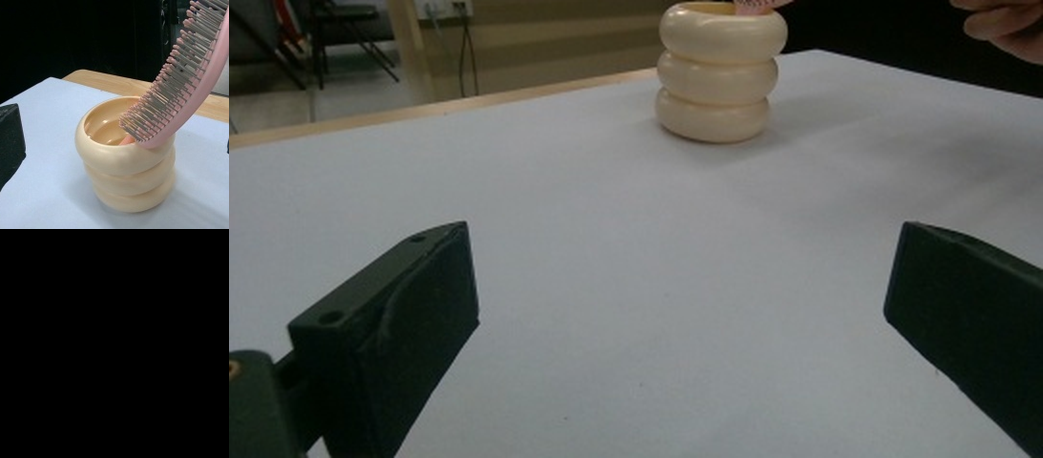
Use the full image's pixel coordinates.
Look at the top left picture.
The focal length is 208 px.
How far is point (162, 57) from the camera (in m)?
1.496
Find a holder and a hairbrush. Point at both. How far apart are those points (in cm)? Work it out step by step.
Holder: pixel (126, 156), depth ≈ 17.7 cm
Hairbrush: pixel (188, 72), depth ≈ 11.7 cm
Gap in the image plane ≈ 6.7 cm
Depth gap = 17.7 - 11.7 = 6.0 cm
Distance = sqrt(gap in the image plane^2 + depth gap^2) = sqrt(6.7^2 + 6.0^2) = 9.0 cm
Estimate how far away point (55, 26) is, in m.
1.233
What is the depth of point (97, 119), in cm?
23.7
